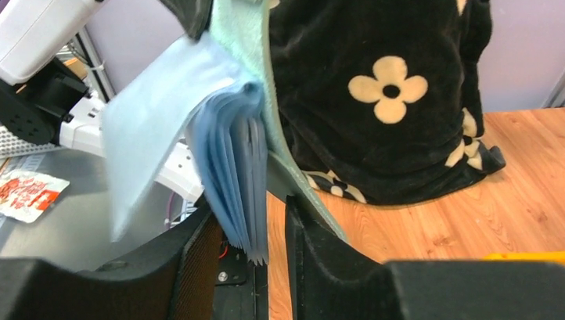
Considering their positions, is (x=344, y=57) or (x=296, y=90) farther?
(x=296, y=90)

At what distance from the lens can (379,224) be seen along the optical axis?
577 millimetres

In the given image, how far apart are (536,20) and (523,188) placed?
0.34m

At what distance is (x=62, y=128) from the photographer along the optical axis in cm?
39.4

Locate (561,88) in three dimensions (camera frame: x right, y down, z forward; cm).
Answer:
(63.1, -16.2, 78.5)

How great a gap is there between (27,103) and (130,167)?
363 millimetres

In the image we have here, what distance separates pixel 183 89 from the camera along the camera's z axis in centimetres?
10.4

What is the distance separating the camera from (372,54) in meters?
0.46

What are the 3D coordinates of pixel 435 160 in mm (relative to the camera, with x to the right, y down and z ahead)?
(253, 1, 567)

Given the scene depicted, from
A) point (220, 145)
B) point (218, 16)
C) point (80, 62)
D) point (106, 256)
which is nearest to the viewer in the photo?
point (220, 145)

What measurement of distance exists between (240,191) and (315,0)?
1.309 feet

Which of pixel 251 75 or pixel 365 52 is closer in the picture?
pixel 251 75

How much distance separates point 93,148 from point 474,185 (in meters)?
0.64

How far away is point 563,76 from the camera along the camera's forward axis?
30.37 inches

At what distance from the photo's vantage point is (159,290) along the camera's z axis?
2.49 inches

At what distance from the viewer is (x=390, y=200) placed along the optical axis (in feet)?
1.94

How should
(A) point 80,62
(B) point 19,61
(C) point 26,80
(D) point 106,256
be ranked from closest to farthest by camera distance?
(B) point 19,61
(C) point 26,80
(D) point 106,256
(A) point 80,62

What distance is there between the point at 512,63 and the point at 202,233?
85.3 cm

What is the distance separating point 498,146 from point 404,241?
0.33 m

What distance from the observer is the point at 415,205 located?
603mm

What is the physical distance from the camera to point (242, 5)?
97 mm

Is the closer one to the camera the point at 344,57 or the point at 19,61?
the point at 19,61

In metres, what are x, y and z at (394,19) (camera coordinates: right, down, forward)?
(0.141, -0.176, 0.428)
